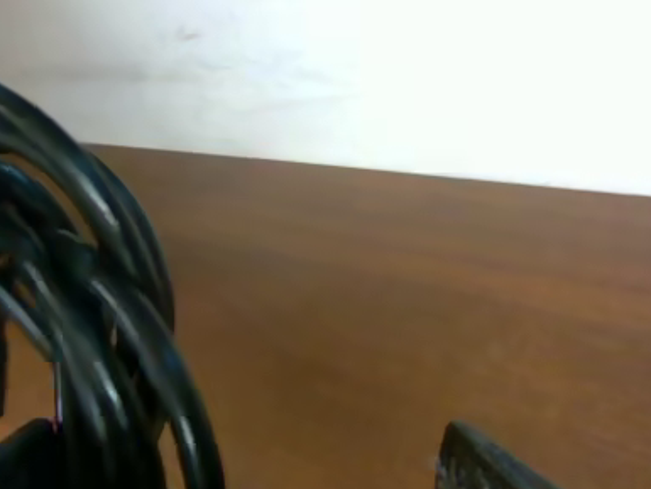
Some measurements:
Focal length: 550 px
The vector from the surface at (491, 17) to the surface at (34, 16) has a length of 615 millimetres.
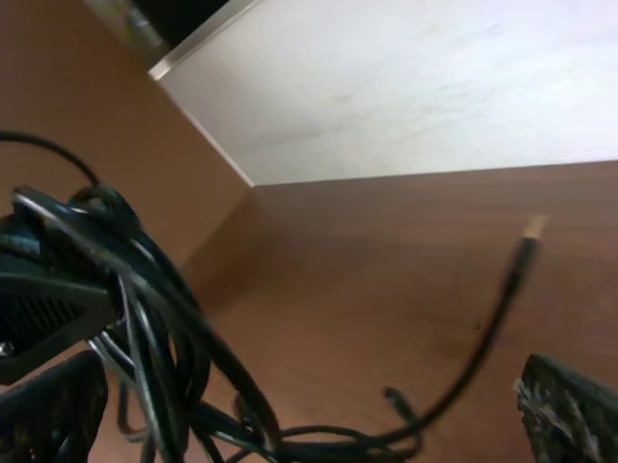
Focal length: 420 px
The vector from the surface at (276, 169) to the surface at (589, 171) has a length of 671 millimetres.
